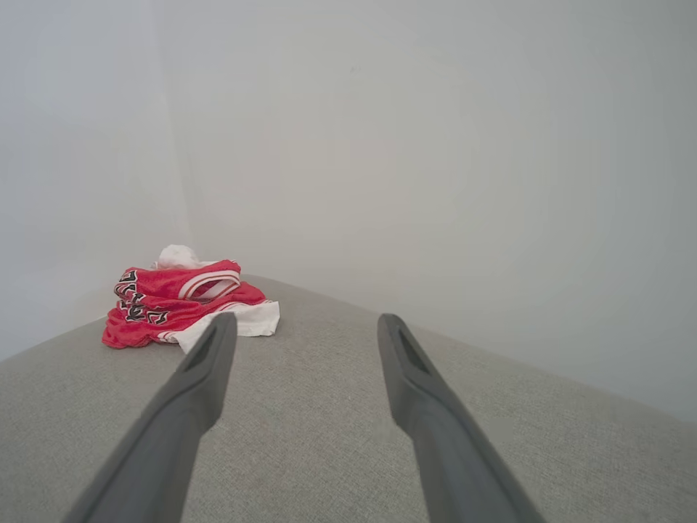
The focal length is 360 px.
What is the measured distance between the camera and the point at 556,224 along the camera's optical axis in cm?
50.9

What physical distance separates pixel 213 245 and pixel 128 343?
54.5 centimetres

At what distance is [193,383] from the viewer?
0.251 feet

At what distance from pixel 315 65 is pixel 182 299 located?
447 mm

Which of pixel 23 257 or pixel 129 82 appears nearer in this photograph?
pixel 23 257

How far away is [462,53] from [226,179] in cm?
55.2

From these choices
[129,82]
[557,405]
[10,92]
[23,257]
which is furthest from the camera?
[129,82]

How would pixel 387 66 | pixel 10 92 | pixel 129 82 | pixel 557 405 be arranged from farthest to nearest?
pixel 129 82, pixel 10 92, pixel 387 66, pixel 557 405

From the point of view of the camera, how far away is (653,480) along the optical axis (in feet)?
0.92

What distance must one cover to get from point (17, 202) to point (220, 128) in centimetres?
46.0

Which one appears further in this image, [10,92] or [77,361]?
[10,92]

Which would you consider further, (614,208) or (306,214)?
(306,214)

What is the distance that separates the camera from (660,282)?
0.47 meters

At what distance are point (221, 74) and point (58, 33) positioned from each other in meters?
0.35

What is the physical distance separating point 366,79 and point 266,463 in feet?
1.78

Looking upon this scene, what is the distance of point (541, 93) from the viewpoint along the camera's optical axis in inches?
18.50

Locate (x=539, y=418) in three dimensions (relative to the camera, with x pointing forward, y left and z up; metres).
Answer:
(0.336, -0.167, -0.138)

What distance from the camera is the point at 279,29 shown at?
62.7 centimetres

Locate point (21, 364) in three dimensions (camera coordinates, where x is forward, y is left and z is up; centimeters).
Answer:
(40.1, 41.3, -13.1)

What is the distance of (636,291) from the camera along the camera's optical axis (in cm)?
48.8

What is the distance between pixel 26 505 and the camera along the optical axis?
0.799 feet

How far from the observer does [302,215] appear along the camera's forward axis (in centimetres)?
73.0

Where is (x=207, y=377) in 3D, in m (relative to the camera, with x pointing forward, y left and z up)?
(0.080, 0.033, -0.027)
